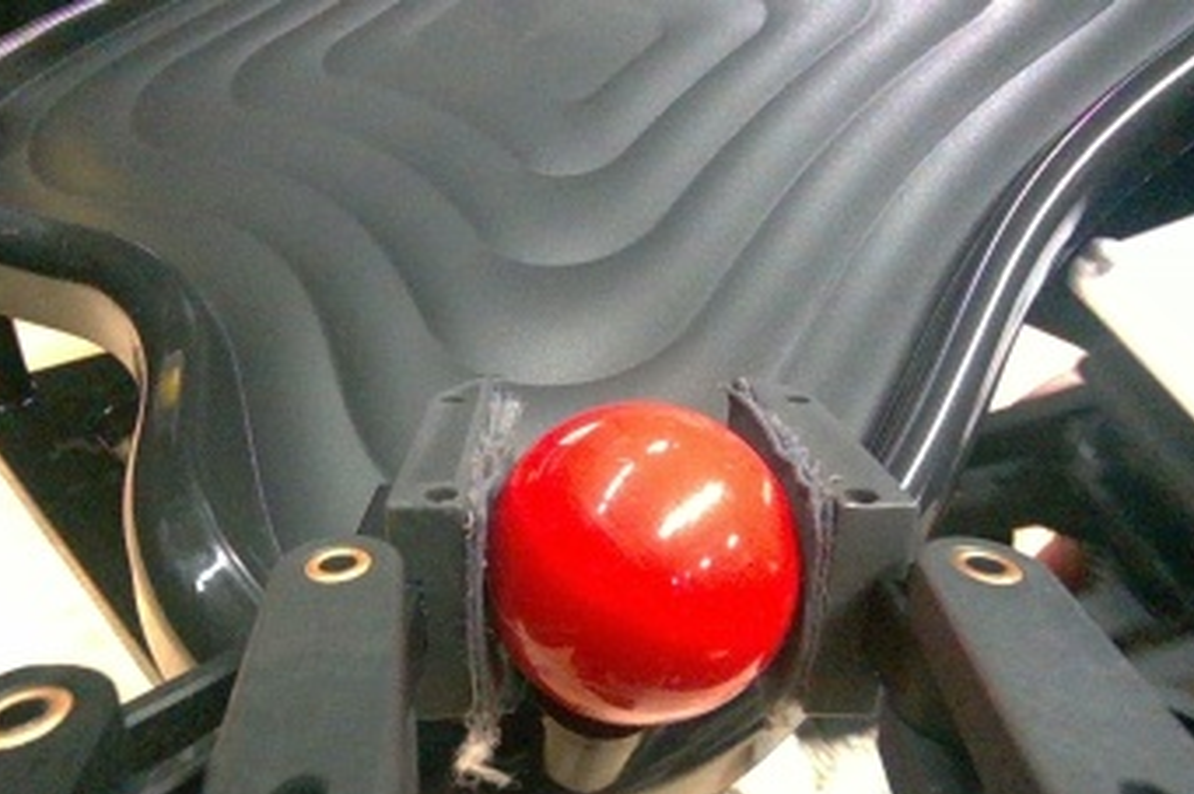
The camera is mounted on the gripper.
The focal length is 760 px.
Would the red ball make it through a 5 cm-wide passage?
yes
